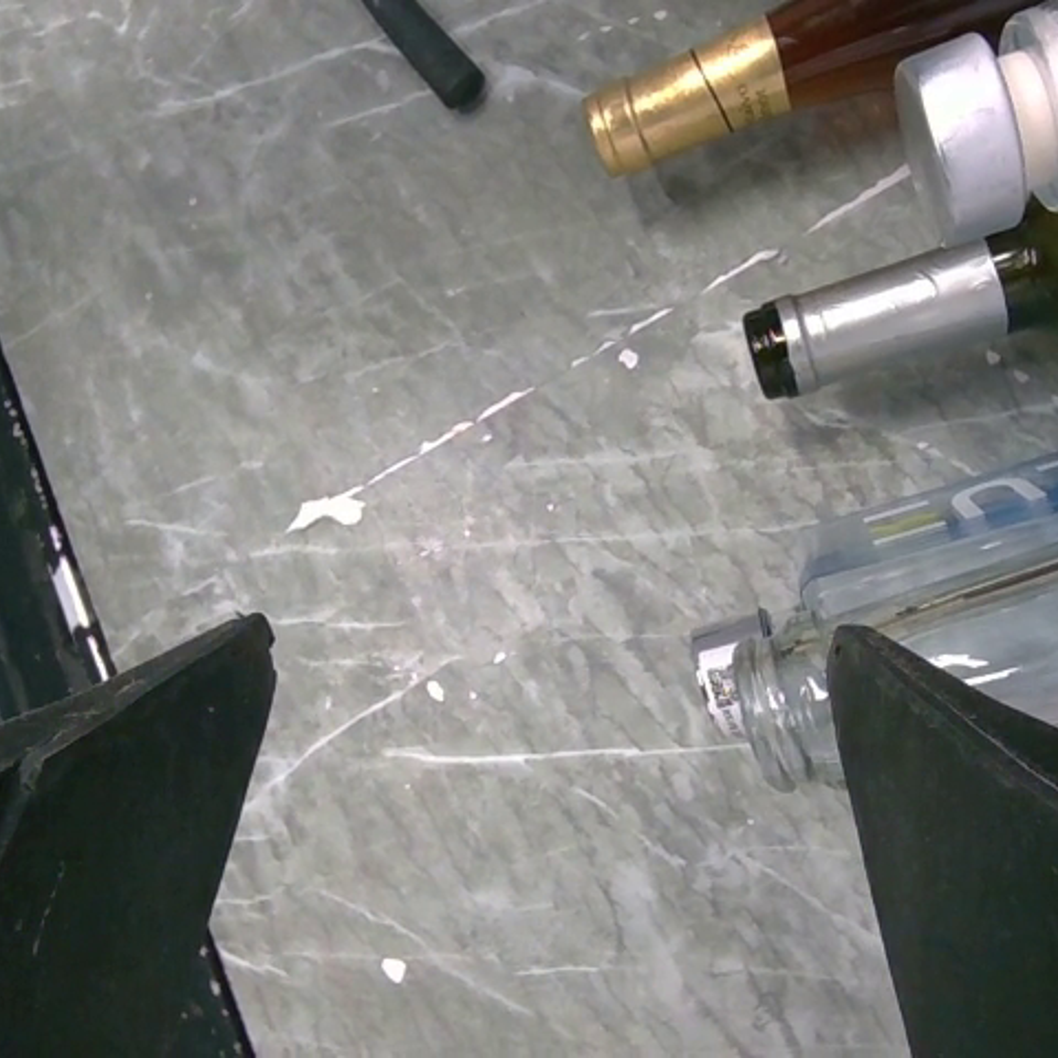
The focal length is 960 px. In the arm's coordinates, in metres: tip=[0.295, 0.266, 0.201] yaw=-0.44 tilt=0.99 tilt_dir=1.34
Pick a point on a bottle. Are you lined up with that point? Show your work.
Bottle: pixel (814, 54)
Where the gripper would land if lowered vertically: (697, 629)
Gap right in the picture ≈ 0.035 m
Gap up in the picture ≈ 0.169 m
Picture right, in the arm's axes = (cos(yaw), sin(yaw)) = (cos(-0.44), sin(-0.44)) = (0.905, -0.426)
Picture up, in the arm's axes = (-sin(yaw), cos(yaw)) = (0.426, 0.905)
Move = gap right × picture right + gap up × picture up = 0.035 × (0.905, -0.426) + 0.169 × (0.426, 0.905) = (0.104, 0.138) m
Target = tip + move = (0.295, 0.266) + (0.104, 0.138) = (0.399, 0.404) m
Distance to move = √(0.104² + 0.138²) = 0.173 m
Lined up (within 0.02 m)? 0.173 ≥ 0.02, so no
